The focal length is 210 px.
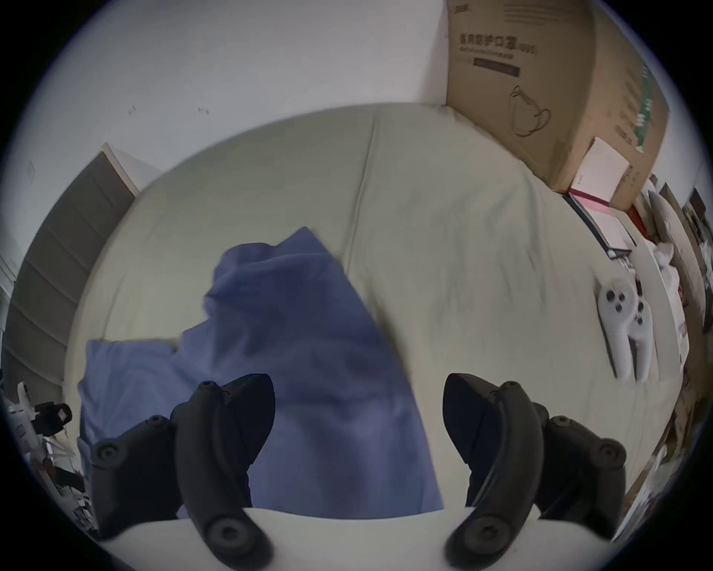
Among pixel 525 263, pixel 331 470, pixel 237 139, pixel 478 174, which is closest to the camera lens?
pixel 331 470

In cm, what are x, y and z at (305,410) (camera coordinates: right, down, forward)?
(-4.1, 9.9, 14.6)

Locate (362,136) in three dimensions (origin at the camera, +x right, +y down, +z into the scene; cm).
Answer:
(1.4, -32.2, 38.5)

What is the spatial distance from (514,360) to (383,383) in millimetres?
122

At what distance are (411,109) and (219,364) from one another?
790 mm

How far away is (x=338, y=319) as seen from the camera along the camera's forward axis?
7.22 inches

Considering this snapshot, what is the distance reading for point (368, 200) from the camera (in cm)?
26.2

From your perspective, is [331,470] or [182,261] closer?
[331,470]

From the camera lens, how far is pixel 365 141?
0.37m

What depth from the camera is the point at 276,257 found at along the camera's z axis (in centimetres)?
22.1

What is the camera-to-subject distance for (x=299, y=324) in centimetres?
18.5

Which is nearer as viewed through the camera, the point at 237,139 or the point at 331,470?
the point at 331,470

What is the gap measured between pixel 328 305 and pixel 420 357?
9.3cm

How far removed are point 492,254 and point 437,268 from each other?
0.07m

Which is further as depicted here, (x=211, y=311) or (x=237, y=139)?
(x=237, y=139)

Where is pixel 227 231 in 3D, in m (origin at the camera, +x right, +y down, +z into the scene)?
(-0.191, -0.080, 0.268)

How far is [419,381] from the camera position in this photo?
0.15 metres

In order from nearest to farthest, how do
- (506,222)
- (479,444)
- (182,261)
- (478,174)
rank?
(479,444) < (506,222) < (182,261) < (478,174)

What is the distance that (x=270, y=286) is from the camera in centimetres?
20.4

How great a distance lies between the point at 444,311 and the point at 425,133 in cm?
43.1

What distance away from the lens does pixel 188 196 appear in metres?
0.37

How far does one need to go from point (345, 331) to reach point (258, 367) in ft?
0.28

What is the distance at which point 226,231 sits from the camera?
26.9cm
